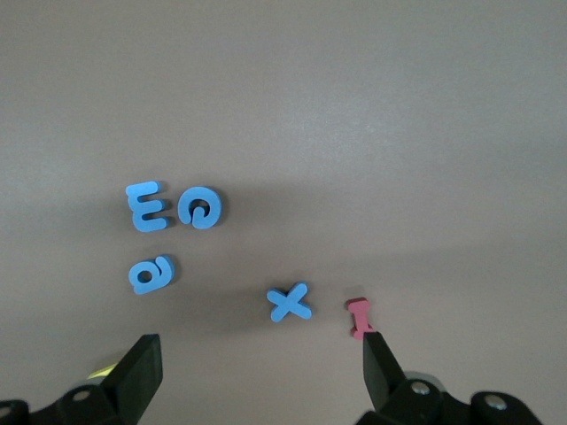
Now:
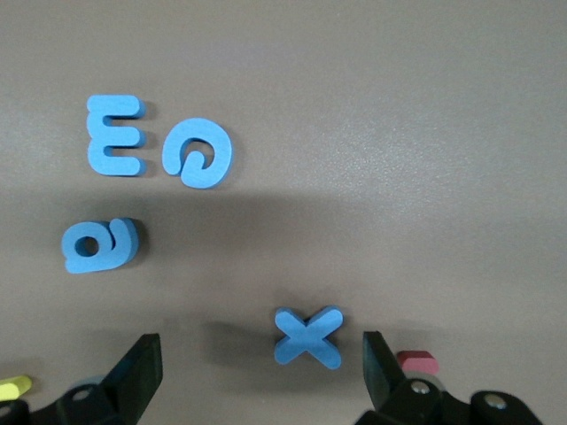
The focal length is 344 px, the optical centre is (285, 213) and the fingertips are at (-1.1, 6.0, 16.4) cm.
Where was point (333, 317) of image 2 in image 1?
[302, 288]
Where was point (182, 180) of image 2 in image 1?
[193, 225]
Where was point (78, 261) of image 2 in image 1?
[141, 286]
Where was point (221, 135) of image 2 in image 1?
[212, 194]
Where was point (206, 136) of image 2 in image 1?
[203, 197]
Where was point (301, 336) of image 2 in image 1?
[284, 303]
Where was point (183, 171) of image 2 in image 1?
[193, 220]
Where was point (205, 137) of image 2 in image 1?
[202, 197]
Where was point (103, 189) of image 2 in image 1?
[146, 240]
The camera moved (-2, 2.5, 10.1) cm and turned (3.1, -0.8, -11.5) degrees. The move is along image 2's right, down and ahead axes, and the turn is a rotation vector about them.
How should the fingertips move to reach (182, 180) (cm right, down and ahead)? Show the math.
Match in image 1: (193, 225)
Lens distortion: small
Corrected for the turn = (193, 225) rotated by (-3.1, 0.8, 11.5) degrees = (196, 225)
Shift in y = 225 - 180 = 45 px
Pixels from centre = 225 - 213 = 12 px
Depth = (focal length · move down - pixels from centre · move ahead) / shift = (344 · 2.5 - 12 · 10.1) / 45 = (860 - 121.2) / 45 = 738.8 / 45 = 16.4 cm
Right of the camera = (x - centre x) · depth / focal length = (182 - 285) · 16.4 / 344 = -4.9 cm
Down from the camera = (y - centre y) · depth / focal length = (180 - 213) · 16.4 / 344 = -1.6 cm
Offset = (right, down, depth) - fingertips = (-4.9, -1.6, 16.4) - (-1.1, 6.0, 16.4) = (-3.8, -7.6, 0.0) cm
Would closing now pinch that exact spot? no
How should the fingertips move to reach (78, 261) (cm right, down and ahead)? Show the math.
Match in image 1: (141, 286)
Lens distortion: small
Corrected for the turn = (141, 286) rotated by (-3.1, 0.8, 11.5) degrees = (132, 275)
Shift in x = 132 - 78 = 54 px
Pixels from centre = 132 - 285 = -153 px
Depth = (focal length · move right - pixels from centre · move ahead) / shift = (344 · (-2) - (-153) · 10.1) / 54 = (-688 - (-1545.3)) / 54 = 857.3 / 54 = 15.9 cm
Right of the camera = (x - centre x) · depth / focal length = (78 - 285) · 15.9 / 344 = -9.6 cm
Down from the camera = (y - centre y) · depth / focal length = (261 - 213) · 15.9 / 344 = 2.2 cm
Offset = (right, down, depth) - fingertips = (-9.6, 2.2, 15.9) - (-1.1, 6.0, 16.4) = (-8.5, -3.8, -0.5) cm
Would closing now pinch that exact spot? no
